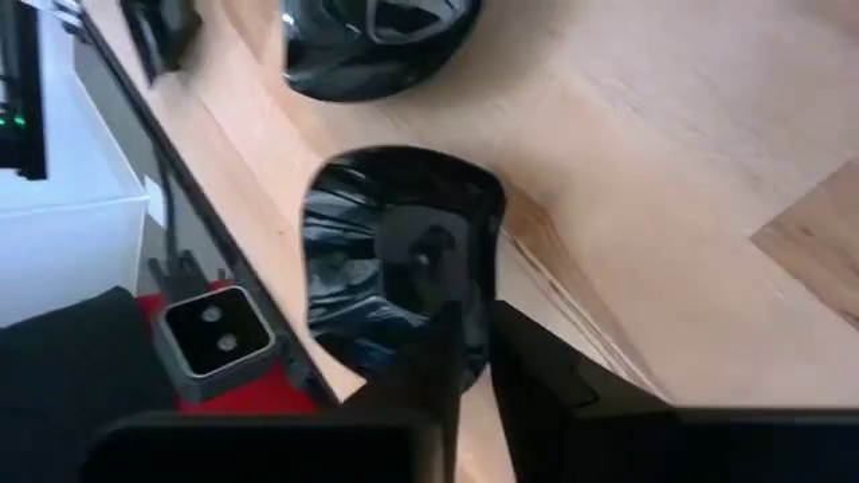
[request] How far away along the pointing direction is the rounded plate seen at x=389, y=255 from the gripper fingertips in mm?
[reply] 25
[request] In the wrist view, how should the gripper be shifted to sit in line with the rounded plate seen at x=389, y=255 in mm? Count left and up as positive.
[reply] [25, 6]
